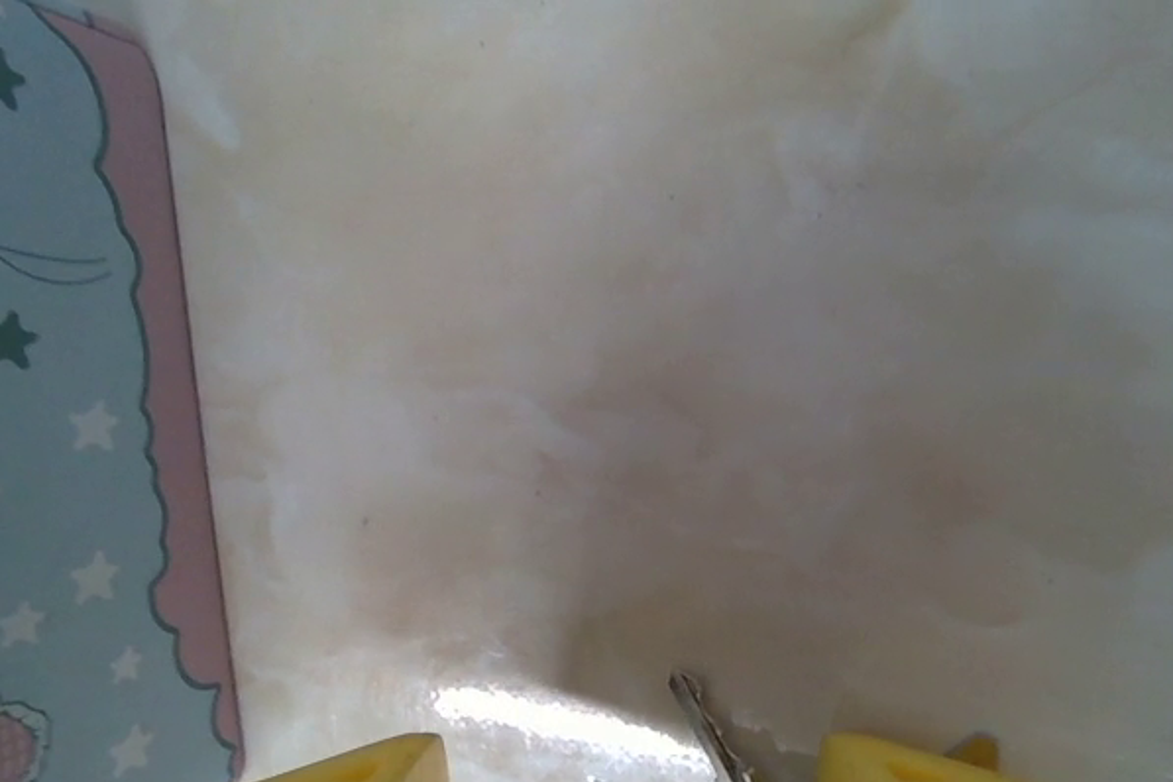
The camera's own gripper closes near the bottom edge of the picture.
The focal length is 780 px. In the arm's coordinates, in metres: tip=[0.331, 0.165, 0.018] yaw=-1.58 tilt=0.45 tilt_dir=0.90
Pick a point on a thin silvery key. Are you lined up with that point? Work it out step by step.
Thin silvery key: pixel (714, 755)
Where the gripper would land: (658, 736)
Offset right in the image ≈ 0.008 m
Offset up in the image ≈ -0.001 m
Image right, in the arm's axes = (cos(yaw), sin(yaw)) = (cos(-1.58), sin(-1.58)) = (-0.009, -1.000)
Image up, in the arm's axes = (-sin(yaw), cos(yaw)) = (1.000, -0.009)
Move = offset right × image right + offset up × image up = 0.008 × (-0.009, -1.000) + (-0.001) × (1.000, -0.009) = (-0.001, -0.008) m
Goal = tip + move = (0.331, 0.165) + (-0.001, -0.008) = (0.330, 0.157) m
Length of the move = √((-0.001)² + (-0.008)²) = 0.008 m
Lined up (within 0.02 m)? 0.008 < 0.02, so yes
